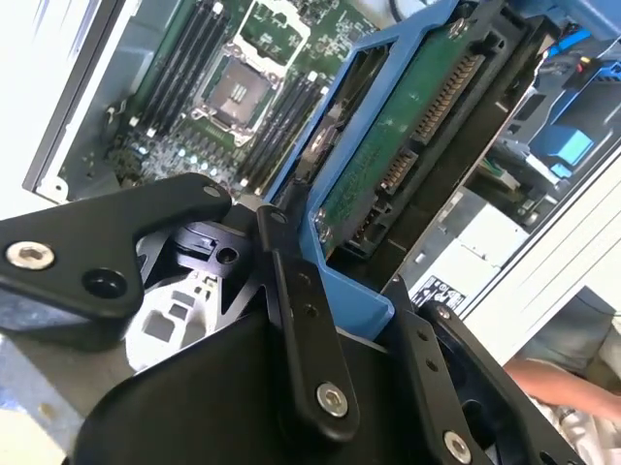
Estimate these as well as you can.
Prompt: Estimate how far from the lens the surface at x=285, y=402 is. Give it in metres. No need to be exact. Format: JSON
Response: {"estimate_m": 0.07}

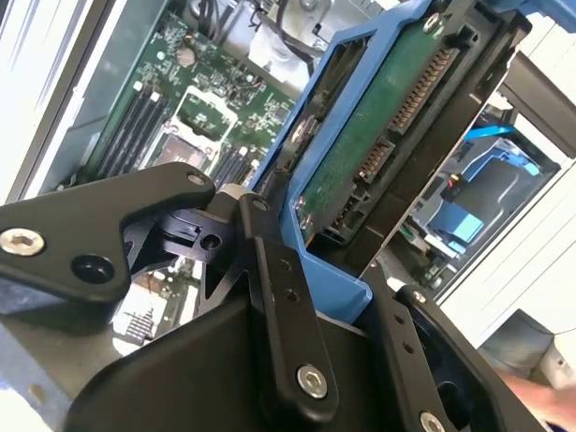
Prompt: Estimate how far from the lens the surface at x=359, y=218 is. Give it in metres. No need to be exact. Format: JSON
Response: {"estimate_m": 0.12}

